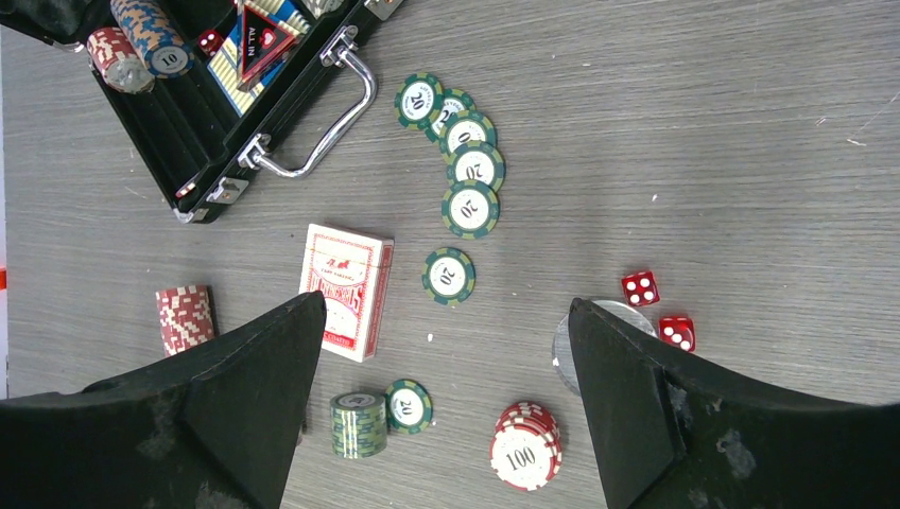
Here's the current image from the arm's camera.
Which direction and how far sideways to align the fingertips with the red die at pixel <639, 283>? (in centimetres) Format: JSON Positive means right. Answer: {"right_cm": 10.8}
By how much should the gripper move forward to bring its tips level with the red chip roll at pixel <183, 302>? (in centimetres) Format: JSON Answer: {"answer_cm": 13.4}
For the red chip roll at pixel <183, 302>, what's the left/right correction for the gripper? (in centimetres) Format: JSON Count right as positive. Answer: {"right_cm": -22.8}
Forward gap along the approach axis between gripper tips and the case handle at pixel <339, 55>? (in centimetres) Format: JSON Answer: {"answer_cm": 22.5}
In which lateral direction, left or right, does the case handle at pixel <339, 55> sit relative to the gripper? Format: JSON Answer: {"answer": "left"}
